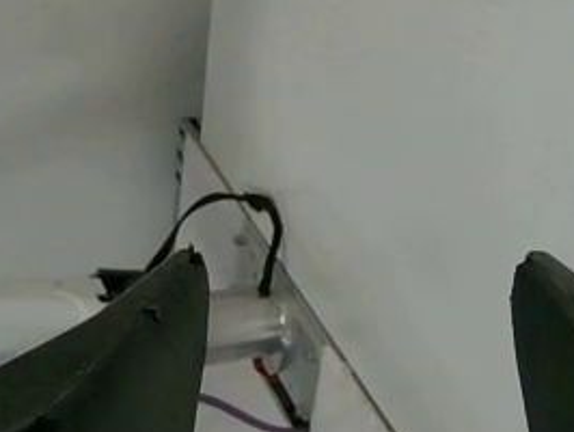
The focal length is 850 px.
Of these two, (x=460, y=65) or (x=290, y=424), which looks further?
(x=290, y=424)

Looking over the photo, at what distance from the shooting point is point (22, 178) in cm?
104.0

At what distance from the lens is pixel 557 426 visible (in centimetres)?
11.4

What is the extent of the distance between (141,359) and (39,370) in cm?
1.4

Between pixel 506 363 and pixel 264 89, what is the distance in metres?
0.40

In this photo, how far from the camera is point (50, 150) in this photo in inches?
40.75

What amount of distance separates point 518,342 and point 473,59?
366 millimetres

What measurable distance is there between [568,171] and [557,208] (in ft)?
0.07

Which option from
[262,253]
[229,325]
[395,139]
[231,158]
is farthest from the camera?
[231,158]

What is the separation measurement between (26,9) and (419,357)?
0.61 meters

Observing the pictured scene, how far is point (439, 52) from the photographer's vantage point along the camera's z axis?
51.6 cm

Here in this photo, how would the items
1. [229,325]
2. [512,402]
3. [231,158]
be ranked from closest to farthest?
[512,402], [229,325], [231,158]

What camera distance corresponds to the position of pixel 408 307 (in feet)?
1.92

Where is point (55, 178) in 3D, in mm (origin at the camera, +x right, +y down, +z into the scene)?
(-277, -47, 1055)

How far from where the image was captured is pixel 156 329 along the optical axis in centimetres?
11.4

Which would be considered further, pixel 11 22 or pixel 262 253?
pixel 11 22

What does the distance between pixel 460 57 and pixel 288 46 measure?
0.875 feet

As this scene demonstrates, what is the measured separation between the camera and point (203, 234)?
0.99 metres

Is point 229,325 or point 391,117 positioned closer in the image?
point 391,117

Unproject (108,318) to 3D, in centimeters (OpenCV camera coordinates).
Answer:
(-2.2, 1.3, 11.3)

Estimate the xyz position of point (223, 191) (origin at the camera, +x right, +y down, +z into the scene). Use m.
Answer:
(-0.065, -0.027, 0.911)

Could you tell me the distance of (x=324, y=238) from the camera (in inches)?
27.64

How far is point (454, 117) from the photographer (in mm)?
508
